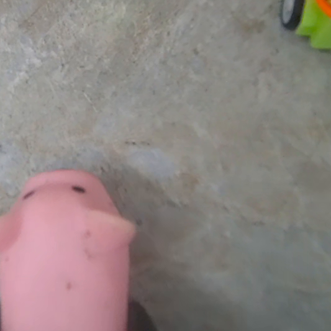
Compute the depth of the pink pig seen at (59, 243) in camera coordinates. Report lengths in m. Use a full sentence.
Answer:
The pink pig seen at (59, 243) lies at roughly 0.086 m from the camera.
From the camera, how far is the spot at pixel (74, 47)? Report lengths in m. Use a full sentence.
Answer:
The range from the camera to the spot at pixel (74, 47) is 0.131 m.
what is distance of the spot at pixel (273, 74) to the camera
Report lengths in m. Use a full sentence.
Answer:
The distance from the camera to the spot at pixel (273, 74) is 0.133 m.
